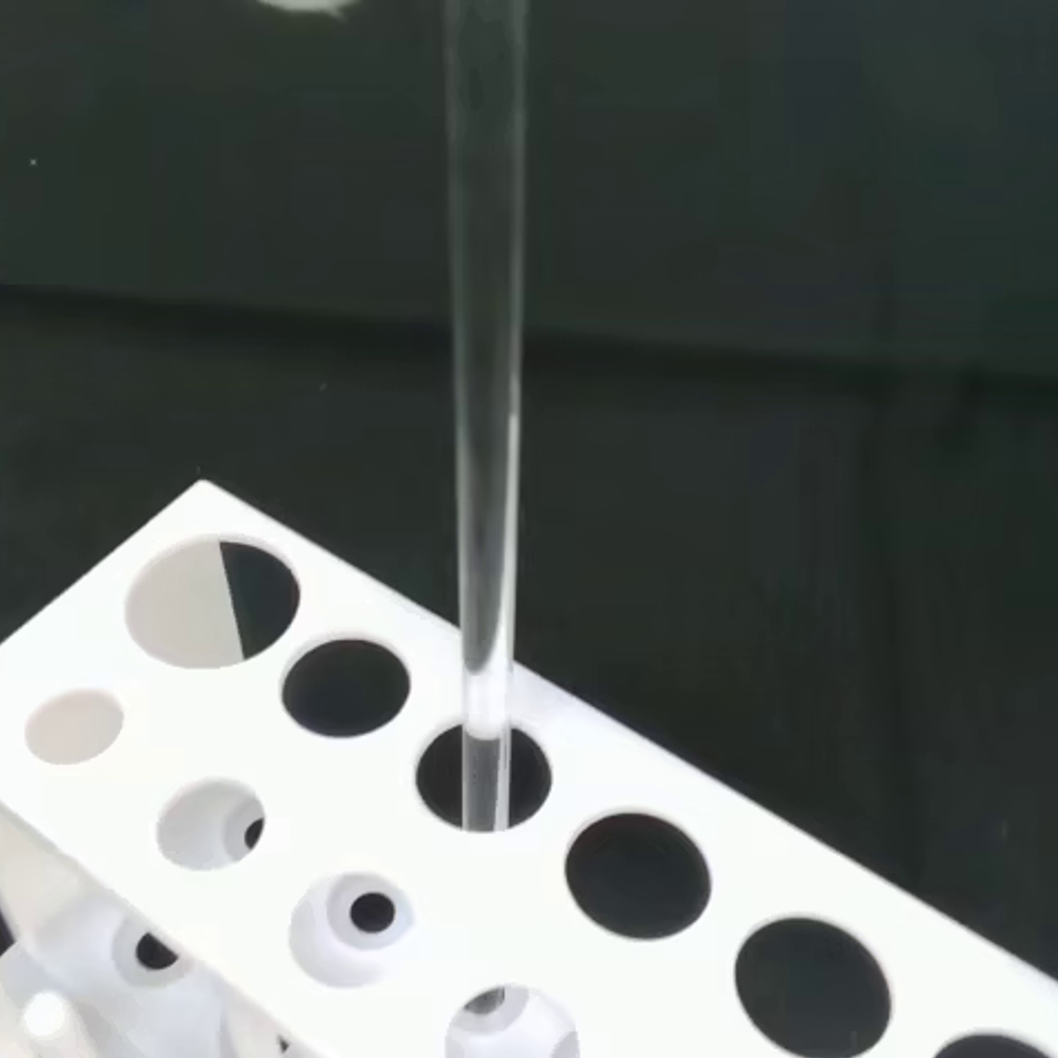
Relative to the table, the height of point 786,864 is 9 cm.
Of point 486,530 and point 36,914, point 36,914 is lower.
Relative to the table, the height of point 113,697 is 9 cm.
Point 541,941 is 9 cm above the table.
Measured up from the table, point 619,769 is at 9 cm.
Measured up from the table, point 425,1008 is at 9 cm.
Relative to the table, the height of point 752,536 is 0 cm.
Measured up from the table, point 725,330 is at 0 cm.
